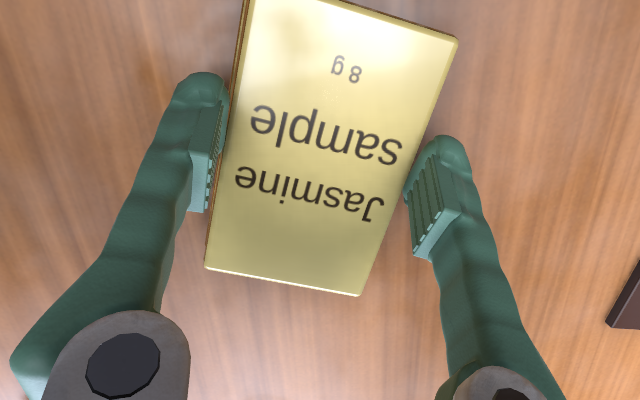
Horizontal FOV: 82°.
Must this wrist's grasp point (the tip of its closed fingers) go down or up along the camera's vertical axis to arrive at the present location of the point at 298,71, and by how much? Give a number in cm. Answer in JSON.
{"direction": "up", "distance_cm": 2.2}

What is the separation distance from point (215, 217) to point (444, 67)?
98 millimetres

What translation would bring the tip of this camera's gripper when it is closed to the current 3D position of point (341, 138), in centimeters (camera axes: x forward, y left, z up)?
(-0.2, -0.6, 0.1)

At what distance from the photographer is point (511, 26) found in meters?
0.142

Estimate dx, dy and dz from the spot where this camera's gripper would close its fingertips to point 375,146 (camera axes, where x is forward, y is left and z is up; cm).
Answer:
(0.0, -1.9, -0.1)

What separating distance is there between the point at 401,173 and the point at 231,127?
0.210 feet

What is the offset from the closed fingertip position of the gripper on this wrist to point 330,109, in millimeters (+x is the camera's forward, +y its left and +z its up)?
(-7, -2, 11)

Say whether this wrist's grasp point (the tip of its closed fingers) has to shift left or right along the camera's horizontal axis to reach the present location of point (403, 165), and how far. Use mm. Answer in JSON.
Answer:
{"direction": "right", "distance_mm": 30}

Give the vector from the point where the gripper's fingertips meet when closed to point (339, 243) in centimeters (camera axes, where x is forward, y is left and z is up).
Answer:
(1.6, -0.7, -3.8)

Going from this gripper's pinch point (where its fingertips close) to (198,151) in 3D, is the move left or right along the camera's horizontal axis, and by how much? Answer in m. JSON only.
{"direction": "left", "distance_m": 0.032}

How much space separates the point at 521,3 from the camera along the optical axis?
0.139 m

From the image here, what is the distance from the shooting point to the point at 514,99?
15.4cm

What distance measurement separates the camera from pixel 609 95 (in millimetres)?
156

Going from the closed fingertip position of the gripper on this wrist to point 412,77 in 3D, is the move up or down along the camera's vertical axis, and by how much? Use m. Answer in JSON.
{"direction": "up", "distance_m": 0.021}

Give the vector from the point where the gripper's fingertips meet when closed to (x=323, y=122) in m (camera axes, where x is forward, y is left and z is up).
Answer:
(-0.005, 0.000, 0.006)

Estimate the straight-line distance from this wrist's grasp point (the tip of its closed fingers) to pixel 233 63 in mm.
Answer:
45

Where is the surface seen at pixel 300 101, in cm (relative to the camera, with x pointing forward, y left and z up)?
(12.6, 0.7, 3.3)

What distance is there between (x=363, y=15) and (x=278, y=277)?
10.3 centimetres

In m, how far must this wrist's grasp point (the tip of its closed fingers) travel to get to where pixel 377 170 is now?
0.023

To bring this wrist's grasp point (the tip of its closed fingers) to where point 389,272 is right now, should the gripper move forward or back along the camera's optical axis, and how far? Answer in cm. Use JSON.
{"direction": "forward", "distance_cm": 5.3}
